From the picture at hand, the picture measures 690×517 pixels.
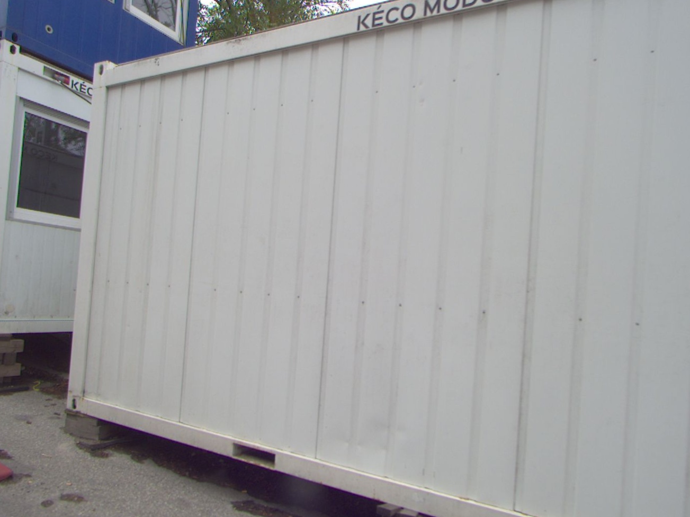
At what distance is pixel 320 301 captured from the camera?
3.17 metres

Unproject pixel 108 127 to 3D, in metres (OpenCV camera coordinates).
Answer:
(-1.95, -1.02, 4.31)

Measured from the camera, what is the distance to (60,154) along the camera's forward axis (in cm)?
840

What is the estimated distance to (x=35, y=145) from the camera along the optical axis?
28.7 feet

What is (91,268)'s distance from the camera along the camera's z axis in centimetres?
428

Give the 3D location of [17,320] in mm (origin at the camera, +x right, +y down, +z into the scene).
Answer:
(-3398, 628, 5360)

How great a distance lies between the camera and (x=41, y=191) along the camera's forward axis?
24.6ft

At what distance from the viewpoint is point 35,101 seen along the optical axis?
5510 mm

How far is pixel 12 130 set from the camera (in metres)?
5.33

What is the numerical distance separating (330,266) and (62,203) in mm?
6225

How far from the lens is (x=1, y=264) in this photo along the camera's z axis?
5120 mm

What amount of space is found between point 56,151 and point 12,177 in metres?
3.61

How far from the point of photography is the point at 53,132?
814cm

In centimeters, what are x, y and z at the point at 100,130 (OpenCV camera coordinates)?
(-203, -101, 434)

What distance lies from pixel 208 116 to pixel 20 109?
9.48ft
